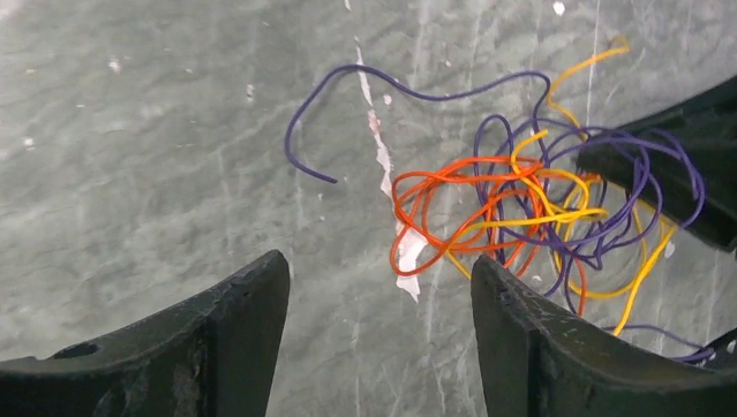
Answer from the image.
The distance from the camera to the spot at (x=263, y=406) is 4.9 inches.
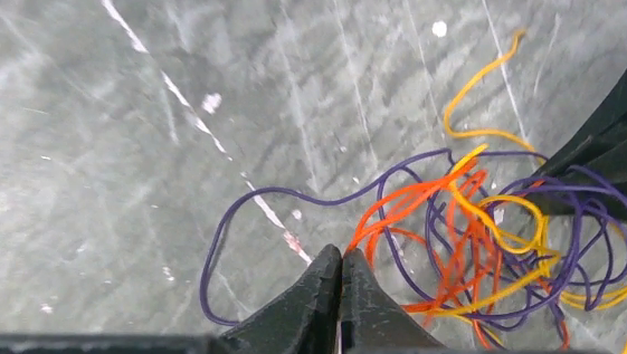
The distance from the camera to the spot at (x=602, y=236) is 9.1 inches.
